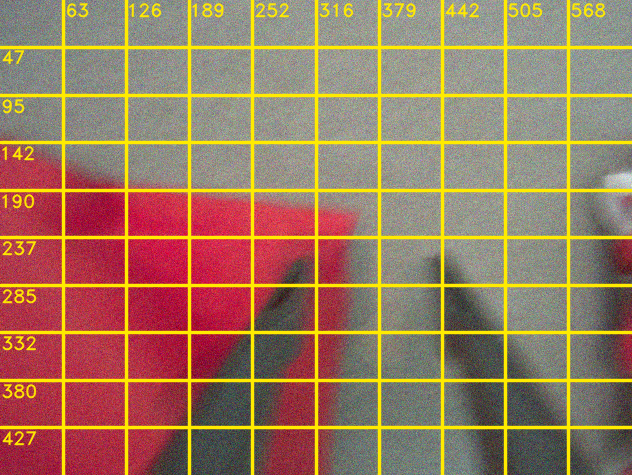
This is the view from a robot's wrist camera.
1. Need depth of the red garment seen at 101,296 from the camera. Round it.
12 cm
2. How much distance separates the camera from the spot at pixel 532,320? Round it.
13 cm
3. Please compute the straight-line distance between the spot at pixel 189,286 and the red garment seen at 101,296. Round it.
3 cm
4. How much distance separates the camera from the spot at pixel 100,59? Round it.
12 cm
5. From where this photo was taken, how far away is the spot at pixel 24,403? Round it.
12 cm
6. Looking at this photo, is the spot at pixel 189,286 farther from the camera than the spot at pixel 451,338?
yep
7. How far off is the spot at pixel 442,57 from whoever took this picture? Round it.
13 cm
